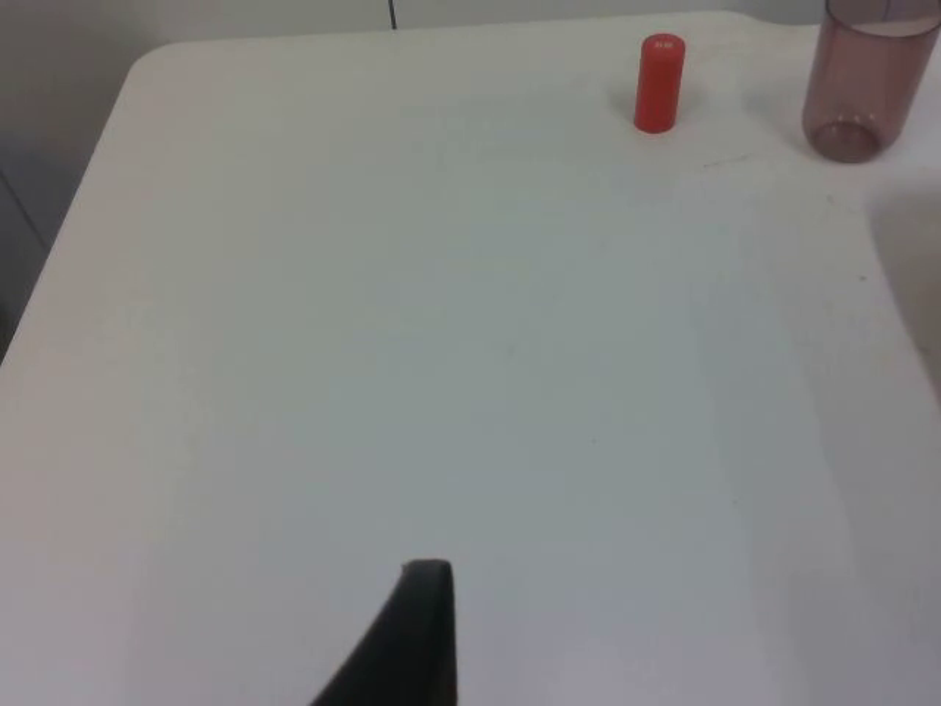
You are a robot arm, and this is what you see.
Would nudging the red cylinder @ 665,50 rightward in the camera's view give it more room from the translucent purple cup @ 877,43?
No
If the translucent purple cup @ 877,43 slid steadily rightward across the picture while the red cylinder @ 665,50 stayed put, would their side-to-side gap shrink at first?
No
